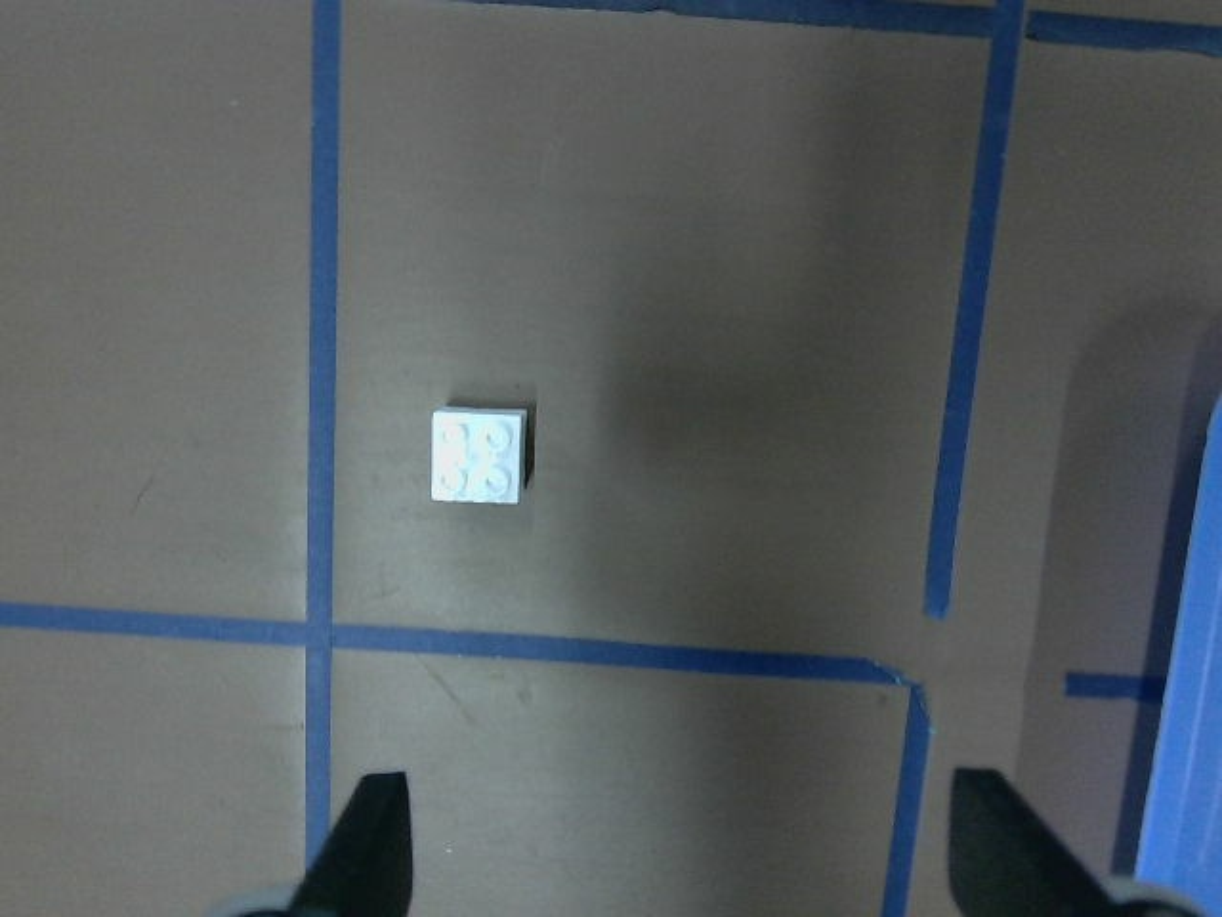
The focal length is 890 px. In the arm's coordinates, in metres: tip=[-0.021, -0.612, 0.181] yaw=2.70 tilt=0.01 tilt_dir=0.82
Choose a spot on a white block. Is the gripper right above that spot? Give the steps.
White block: at (478, 440)
Where the gripper would land: (652, 550)
Gap right in the picture ≈ -0.063 m
Gap up in the picture ≈ 0.047 m
Picture right, in the arm's axes = (cos(yaw), sin(yaw)) = (cos(2.70), sin(2.70)) = (-0.904, 0.427)
Picture up, in the arm's axes = (-sin(yaw), cos(yaw)) = (-0.427, -0.904)
Move = gap right × picture right + gap up × picture up = -0.063 × (-0.904, 0.427) + 0.047 × (-0.427, -0.904) = (0.037, -0.069) m
Goal = tip + move = (-0.021, -0.612) + (0.037, -0.069) = (0.016, -0.681) m
Length of the move = √(0.037² + (-0.069)²) = 0.078 m
Lined up (within 0.02 m)? 0.078 ≥ 0.02, so no
